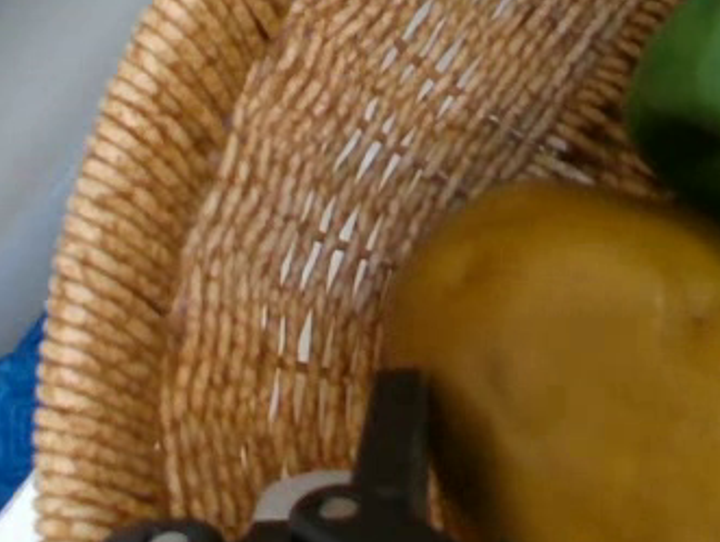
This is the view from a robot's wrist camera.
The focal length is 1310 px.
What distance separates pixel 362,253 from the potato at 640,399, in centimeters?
roughly 6.8 centimeters

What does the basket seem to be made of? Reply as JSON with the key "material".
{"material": "woven wicker or rope-like fibre"}

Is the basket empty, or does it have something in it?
It has something in it

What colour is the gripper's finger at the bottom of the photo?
Black

